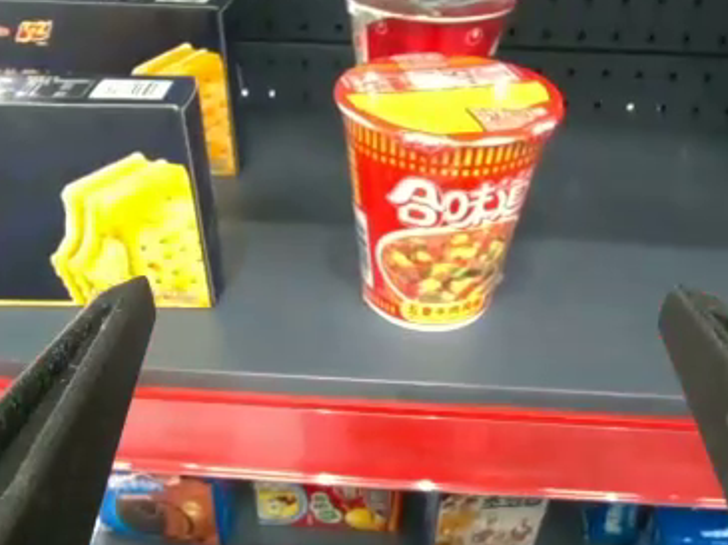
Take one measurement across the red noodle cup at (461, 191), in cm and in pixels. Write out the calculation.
True size ≈ 11.4 cm
Opposite edges: (443, 56), (479, 313)
Apparent size = √((479 − 443)² + (313 − 56)²) = 260 px
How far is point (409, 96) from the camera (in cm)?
25.6
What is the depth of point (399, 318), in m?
0.301
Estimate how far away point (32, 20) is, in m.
0.375
